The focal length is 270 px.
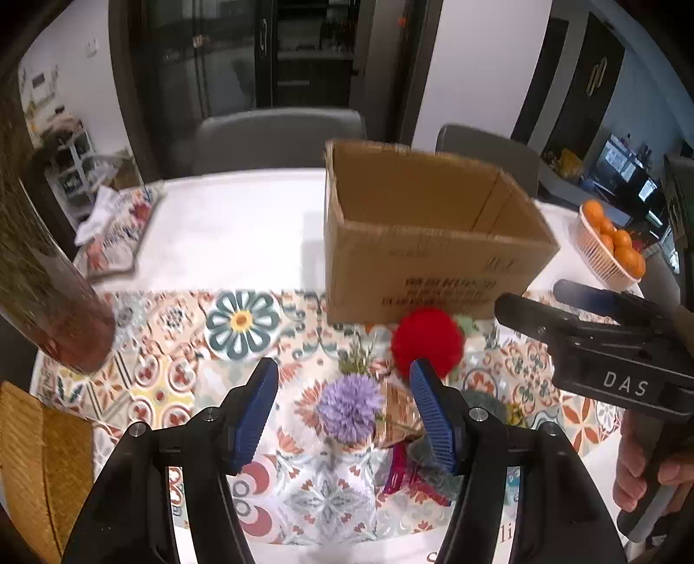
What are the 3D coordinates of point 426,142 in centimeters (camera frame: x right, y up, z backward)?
(43.8, 81.2, -120.6)

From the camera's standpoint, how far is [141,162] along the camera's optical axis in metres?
1.076

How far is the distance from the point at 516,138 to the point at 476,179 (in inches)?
117.50

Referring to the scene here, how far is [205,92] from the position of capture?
0.947 m

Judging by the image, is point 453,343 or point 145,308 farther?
point 145,308

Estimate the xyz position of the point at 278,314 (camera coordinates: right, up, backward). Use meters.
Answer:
(-0.077, -0.023, -0.308)

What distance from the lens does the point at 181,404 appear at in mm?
233

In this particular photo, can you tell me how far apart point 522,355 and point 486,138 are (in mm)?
541

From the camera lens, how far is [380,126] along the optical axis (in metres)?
1.339

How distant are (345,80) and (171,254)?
159.6 cm

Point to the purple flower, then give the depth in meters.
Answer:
[347, 412], 0.207 meters

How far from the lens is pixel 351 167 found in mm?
284

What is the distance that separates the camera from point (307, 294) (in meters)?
0.328

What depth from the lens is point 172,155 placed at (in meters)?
1.214

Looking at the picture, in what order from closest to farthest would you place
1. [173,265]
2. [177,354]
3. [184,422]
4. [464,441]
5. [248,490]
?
[464,441] < [248,490] < [184,422] < [177,354] < [173,265]

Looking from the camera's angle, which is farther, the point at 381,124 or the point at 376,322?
the point at 381,124

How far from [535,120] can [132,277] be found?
10.792 feet

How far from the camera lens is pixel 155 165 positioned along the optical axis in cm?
120.3
